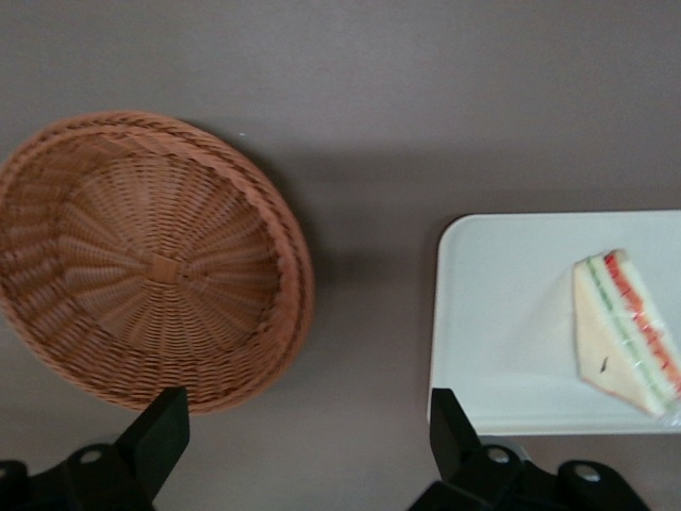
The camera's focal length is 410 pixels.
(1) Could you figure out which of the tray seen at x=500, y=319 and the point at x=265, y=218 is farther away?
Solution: Between the tray seen at x=500, y=319 and the point at x=265, y=218, the greater distance from the camera belongs to the tray seen at x=500, y=319.
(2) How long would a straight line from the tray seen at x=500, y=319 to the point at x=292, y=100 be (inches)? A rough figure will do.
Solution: The direct distance between the tray seen at x=500, y=319 and the point at x=292, y=100 works out to 12 inches.
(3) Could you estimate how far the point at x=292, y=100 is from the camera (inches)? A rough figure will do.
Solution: The depth of the point at x=292, y=100 is 14 inches.
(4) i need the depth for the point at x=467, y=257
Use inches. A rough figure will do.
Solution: The z-distance from the camera to the point at x=467, y=257 is 16 inches.
